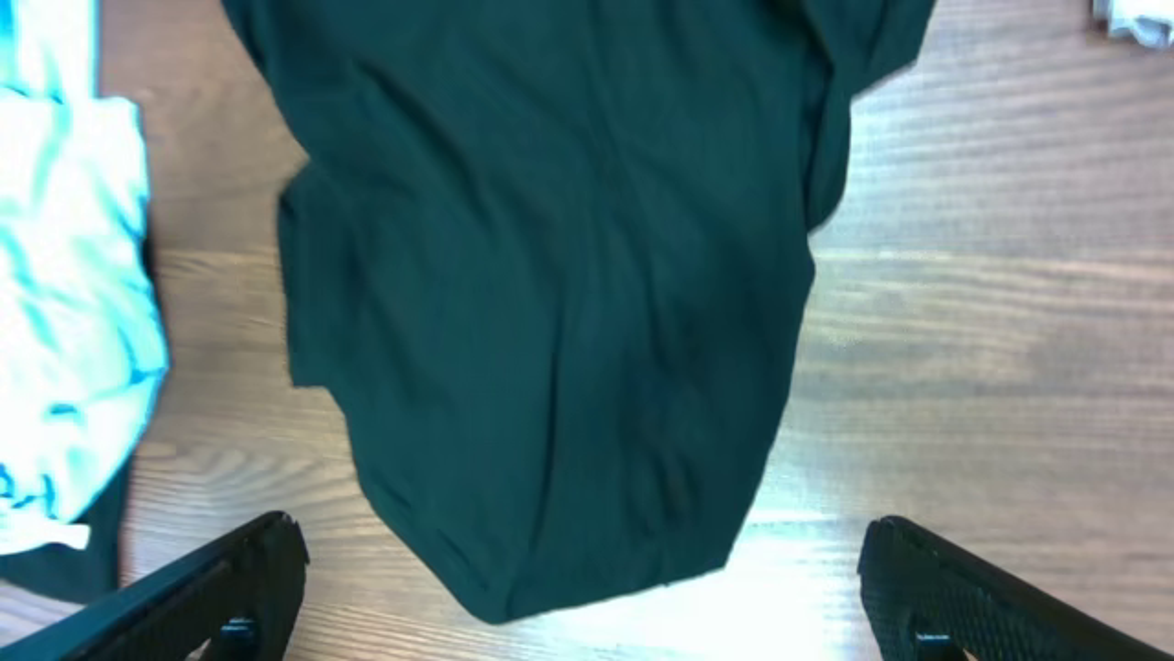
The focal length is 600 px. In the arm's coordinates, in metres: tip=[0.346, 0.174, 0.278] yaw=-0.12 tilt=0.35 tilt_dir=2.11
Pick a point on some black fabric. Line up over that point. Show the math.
Black fabric: pixel (564, 190)
Going straight down, the gripper lands at: (684, 317)
Gap right in the image ≈ -0.079 m
Gap up in the image ≈ 0.077 m
Image right, in the arm's axes = (cos(yaw), sin(yaw)) = (cos(-0.12), sin(-0.12)) = (0.993, -0.120)
Image up, in the arm's axes = (-sin(yaw), cos(yaw)) = (0.120, 0.993)
Move = gap right · image right + gap up · image up = -0.079 · (0.993, -0.120) + 0.077 · (0.120, 0.993) = (-0.069, 0.086) m
Goal = tip + move = (0.346, 0.174) + (-0.069, 0.086) = (0.277, 0.260) m
Length of the move = √((-0.069)² + 0.086²) = 0.110 m
Lined up to begin with (within 0.02 m)? 0.110 ≥ 0.02, so no
